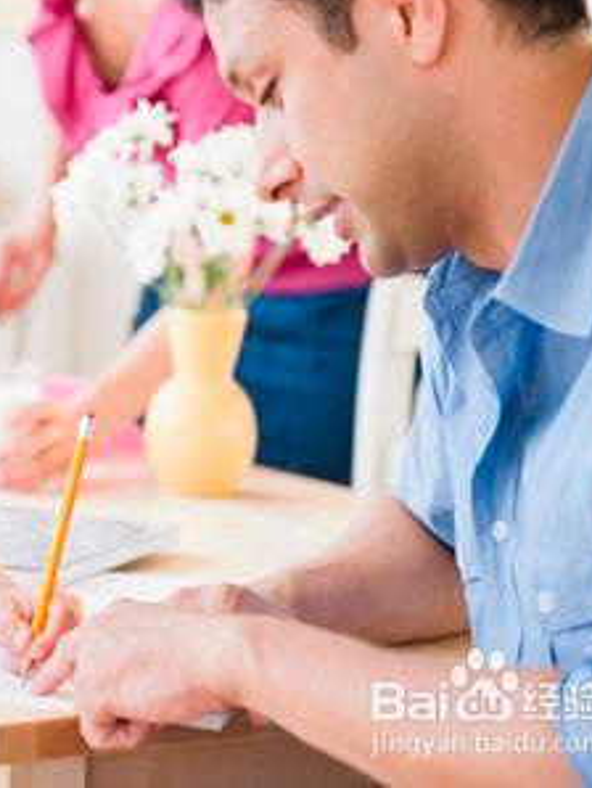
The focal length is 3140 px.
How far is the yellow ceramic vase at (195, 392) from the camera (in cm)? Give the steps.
Edge pixels: (200, 308), (200, 496)
Actual span ≈ 16.2 cm
Span in pixels = 496 - 308 = 188 px
Distance from the camera = focal length * actual span / span in pixels = 3140 * 16.2 / 188 = 270.6 cm
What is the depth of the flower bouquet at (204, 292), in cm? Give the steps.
Edge pixels: (102, 129), (234, 491)
Actual span ≈ 33.3 cm
Span in pixels = sqrt((234 - 102)^2 + (491 - 129)^2) = 385 px
Distance from the camera = focal length * actual span / span in pixels = 3140 * 33.3 / 385 = 271.6 cm
